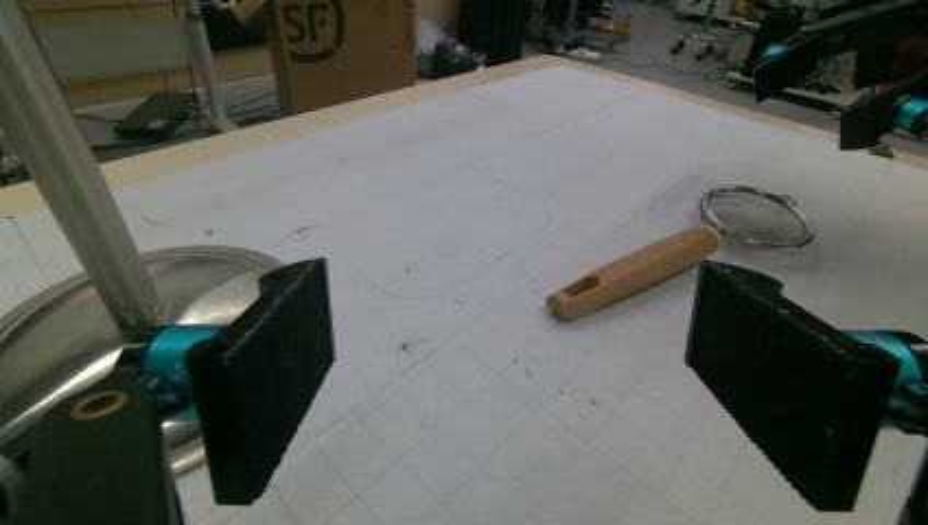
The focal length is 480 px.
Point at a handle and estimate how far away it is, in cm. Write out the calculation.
Position in the image: (668, 257)
Edge pixels: (627, 257), (641, 289)
Size in the image = sqrt((641 - 627)**2 + (289 - 257)**2) = 35 px
True size ~ 1.9 cm
Distance from the camera = focal length * true size / size in the image = 480 * 1.9 / 35 = 26.1 cm
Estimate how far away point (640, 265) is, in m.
0.27
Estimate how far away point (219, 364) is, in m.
0.06
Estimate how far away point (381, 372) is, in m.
0.21
